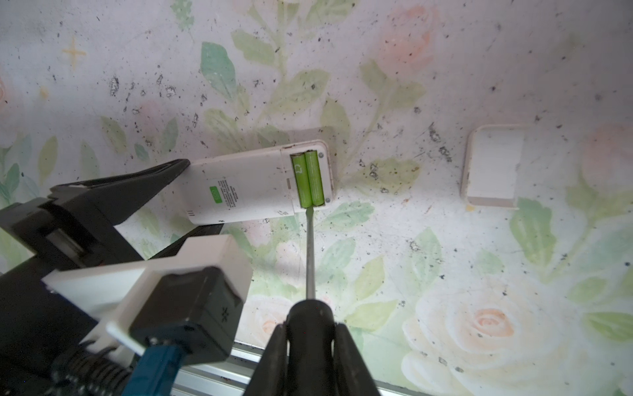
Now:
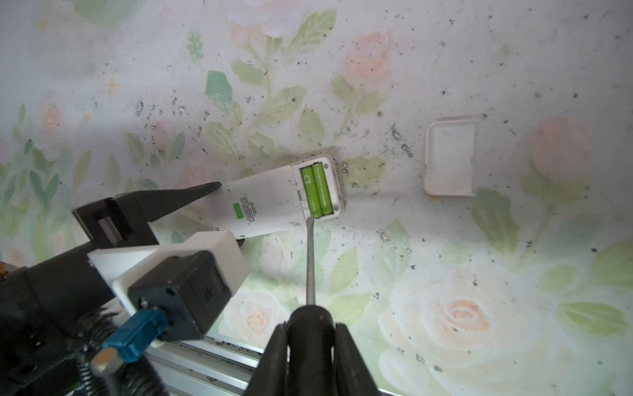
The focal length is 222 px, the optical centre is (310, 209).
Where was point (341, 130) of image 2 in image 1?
[370, 127]
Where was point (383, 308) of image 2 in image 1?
[408, 315]
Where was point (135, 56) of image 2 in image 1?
[99, 15]
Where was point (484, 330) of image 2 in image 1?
[508, 336]
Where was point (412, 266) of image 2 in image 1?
[442, 276]
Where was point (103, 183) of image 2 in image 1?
[77, 177]
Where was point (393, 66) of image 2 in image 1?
[436, 52]
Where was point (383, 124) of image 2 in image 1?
[420, 123]
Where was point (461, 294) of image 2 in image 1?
[489, 303]
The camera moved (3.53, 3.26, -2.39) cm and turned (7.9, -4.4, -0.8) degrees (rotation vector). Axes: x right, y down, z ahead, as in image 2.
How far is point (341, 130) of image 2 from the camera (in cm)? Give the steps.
In image 1: (370, 127)
Lens distortion: small
Without the rotation = (370, 127) rotated by (-7.9, 4.4, 0.8) degrees = (387, 160)
Parallax in x = 387 - 341 = 46 px
Pixels from centre = 387 - 310 = 77 px
Depth = (focal length * move right - pixels from centre * move ahead) / parallax = (222 * 3.53 - 77 * (-2.39)) / 46 = (783.66 - (-184.03)) / 46 = 967.69 / 46 = 21.0 cm
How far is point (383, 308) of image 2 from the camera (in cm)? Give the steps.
In image 1: (408, 315)
Lens distortion: small, but non-square pixels can throw off triangulation
Depth by eye: about 20.2 cm
